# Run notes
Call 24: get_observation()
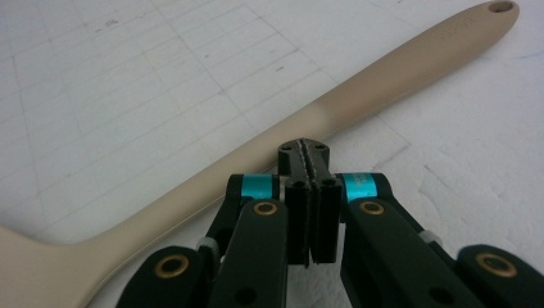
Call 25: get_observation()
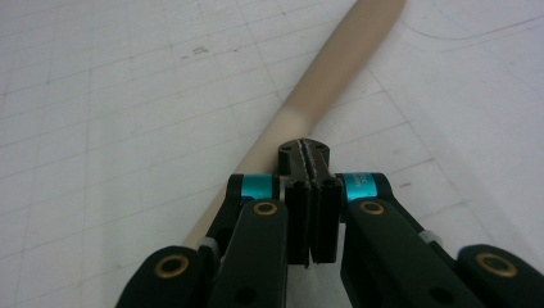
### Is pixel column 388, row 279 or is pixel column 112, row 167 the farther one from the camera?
pixel column 112, row 167

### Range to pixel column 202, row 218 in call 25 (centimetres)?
10.2 cm

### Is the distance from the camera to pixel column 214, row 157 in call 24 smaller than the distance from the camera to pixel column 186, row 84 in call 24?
yes

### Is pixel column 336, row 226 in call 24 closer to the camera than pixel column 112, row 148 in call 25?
yes

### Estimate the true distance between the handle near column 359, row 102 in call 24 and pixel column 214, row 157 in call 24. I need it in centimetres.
6.3 cm

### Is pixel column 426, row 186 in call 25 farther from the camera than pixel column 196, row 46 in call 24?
no

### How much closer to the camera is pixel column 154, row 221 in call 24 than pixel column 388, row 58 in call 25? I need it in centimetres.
5.2 cm

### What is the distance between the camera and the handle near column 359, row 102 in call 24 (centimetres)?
10.0 cm

